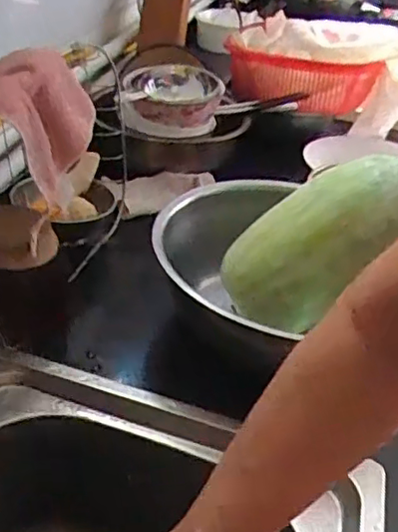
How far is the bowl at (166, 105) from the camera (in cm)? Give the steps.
Edges: (121, 92), (224, 92)
True span ≈ 14.5 cm
Span in the image = 224 − 121 = 103 px
Focal length ≈ 610 px
Depth = focal length × true span / span in the image = 610 × 14.5 / 103 = 85.9 cm
